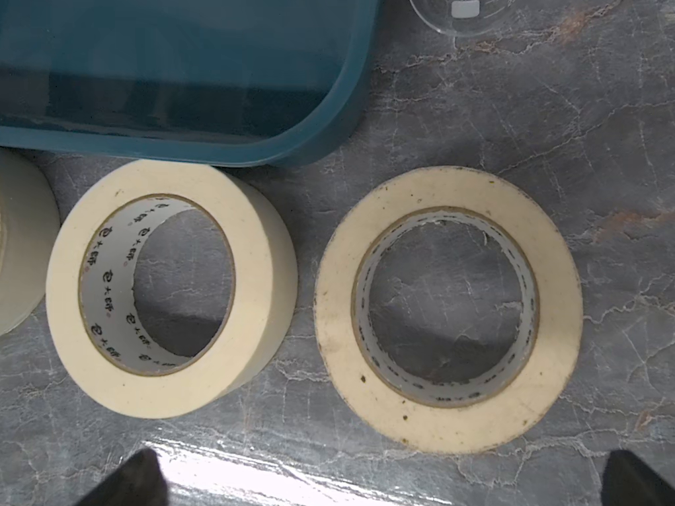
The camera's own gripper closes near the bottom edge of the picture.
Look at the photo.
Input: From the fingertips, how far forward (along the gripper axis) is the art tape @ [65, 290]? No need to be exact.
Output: 12 centimetres
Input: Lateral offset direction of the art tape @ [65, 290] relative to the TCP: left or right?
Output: left
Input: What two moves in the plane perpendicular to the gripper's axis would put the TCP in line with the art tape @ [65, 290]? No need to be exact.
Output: 15 centimetres left; 4 centimetres down
